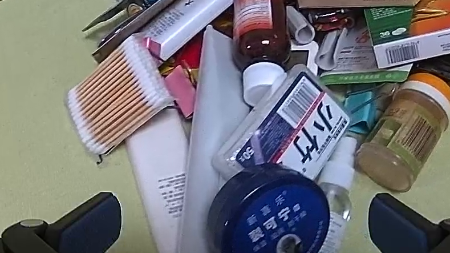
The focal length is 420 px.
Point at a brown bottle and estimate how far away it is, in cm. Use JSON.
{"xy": [262, 47], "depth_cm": 29.6}
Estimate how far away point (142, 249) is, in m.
0.253
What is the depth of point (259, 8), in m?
0.306
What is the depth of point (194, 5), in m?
0.337
